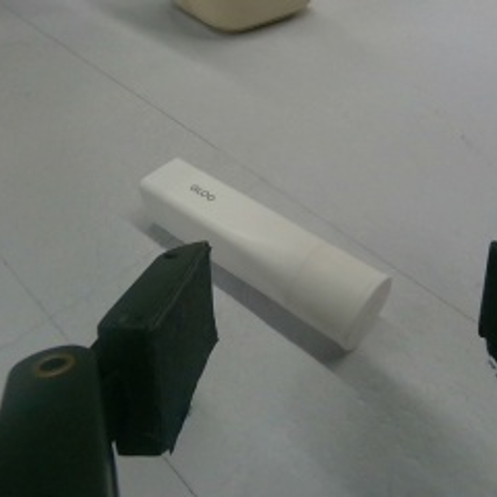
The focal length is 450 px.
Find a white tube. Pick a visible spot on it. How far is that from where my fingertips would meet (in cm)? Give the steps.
Where the fingertips would meet: at (343, 274), depth ≈ 11.2 cm
White tube: at (270, 249), depth ≈ 13.5 cm
Forward = object depth − fingertip depth = 13.5 − 11.2 = 2.3 cm
Right of the fingertips ≈ -2.0 cm
Down from the fingertips ≈ -0.6 cm
Total distance = √(forward² + right² + down²) = √(2.3² + (-2.0)² + (-0.6)²) = 3.1 cm
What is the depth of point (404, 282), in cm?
15.6
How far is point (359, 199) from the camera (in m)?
0.182
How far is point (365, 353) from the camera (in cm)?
13.8
